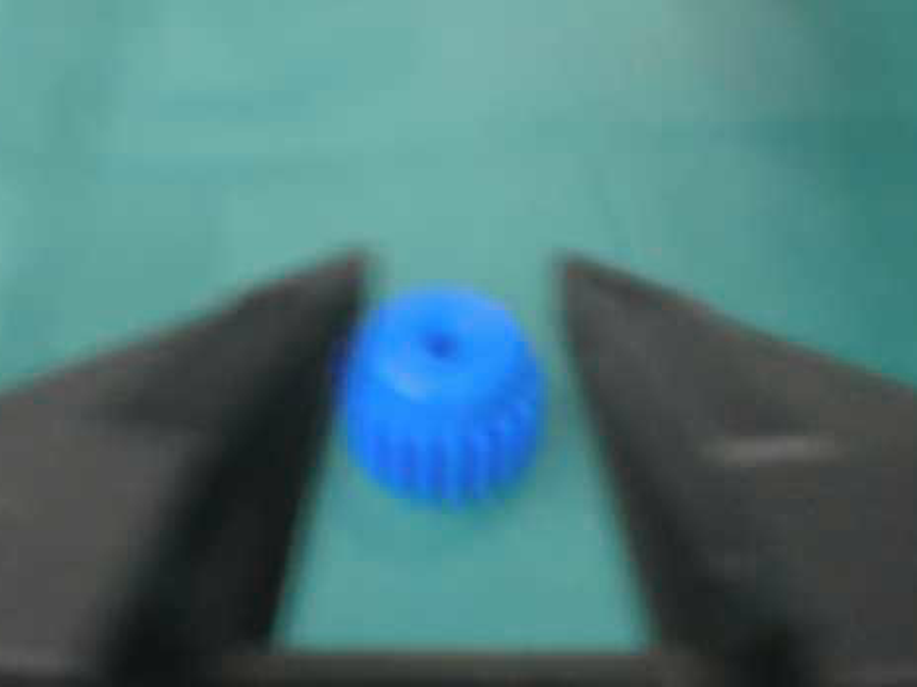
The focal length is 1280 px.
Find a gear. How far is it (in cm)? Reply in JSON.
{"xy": [438, 395], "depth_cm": 39.0}
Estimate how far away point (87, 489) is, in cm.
8.8
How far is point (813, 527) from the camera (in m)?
0.086
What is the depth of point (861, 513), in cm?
8.5
